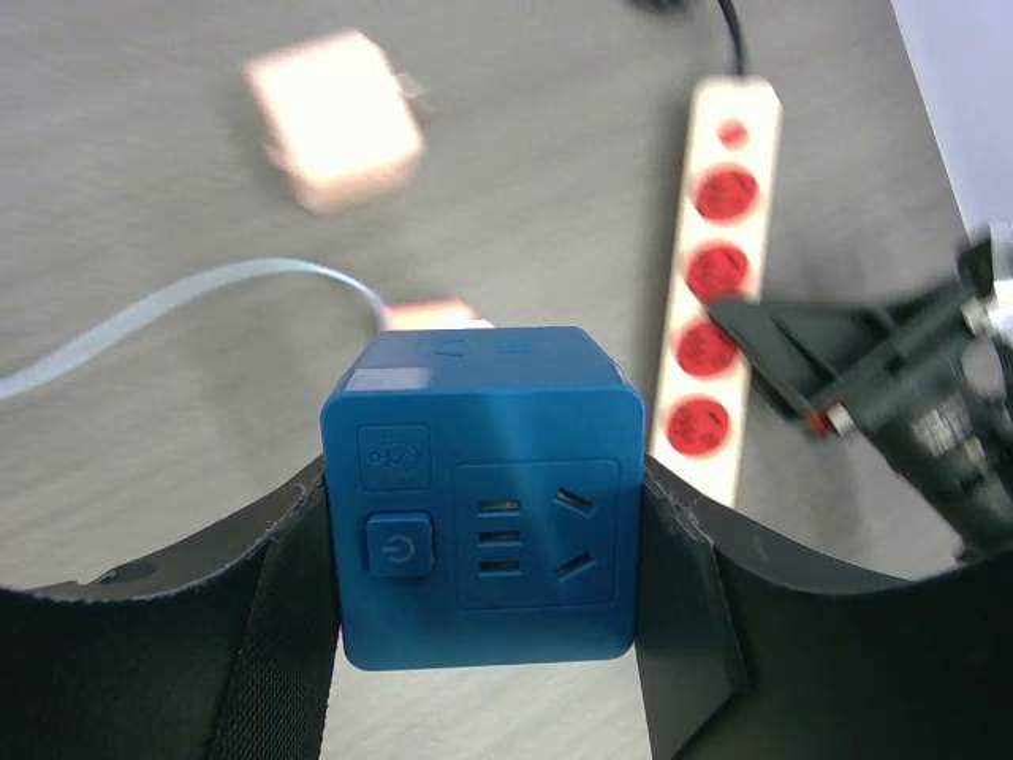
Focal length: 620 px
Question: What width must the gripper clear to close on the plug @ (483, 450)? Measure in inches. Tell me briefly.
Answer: For the plug @ (483, 450), the width is 2 inches.

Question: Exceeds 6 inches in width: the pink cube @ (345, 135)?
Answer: no

